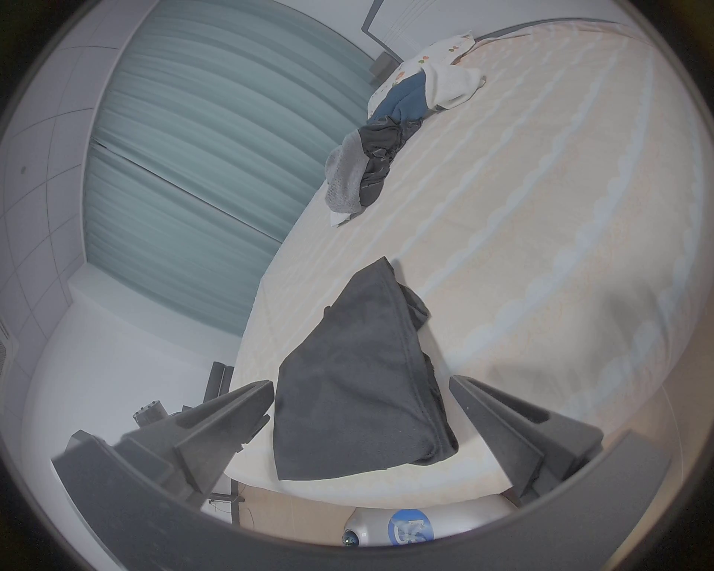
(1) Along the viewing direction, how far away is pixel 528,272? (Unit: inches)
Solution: Roughly 4.5 in.
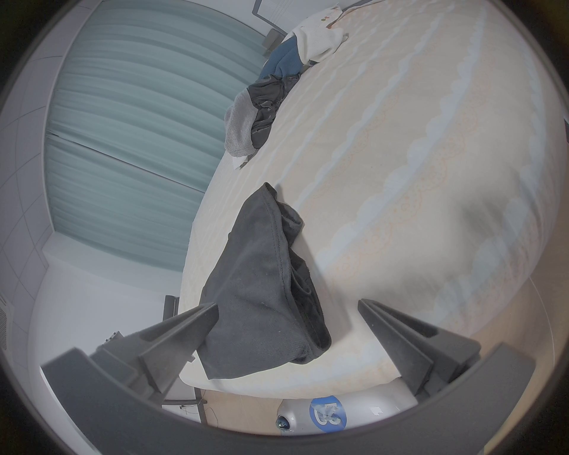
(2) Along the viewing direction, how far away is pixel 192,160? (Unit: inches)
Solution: Roughly 53.9 in.
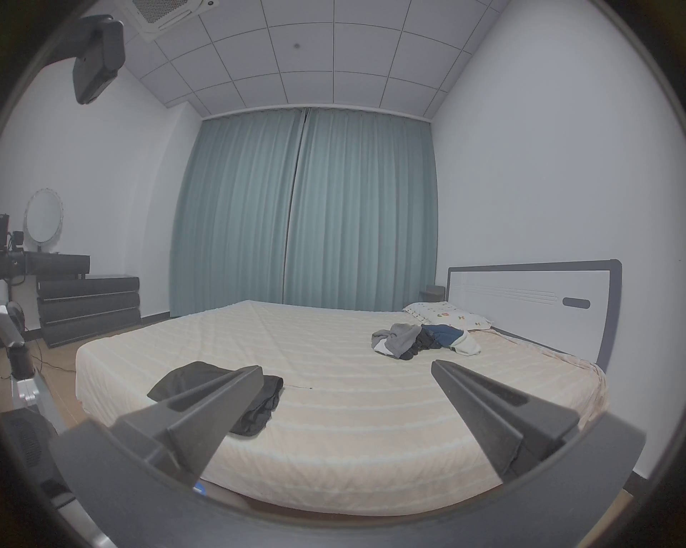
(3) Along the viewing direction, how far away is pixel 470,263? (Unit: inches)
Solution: Roughly 54.6 in.
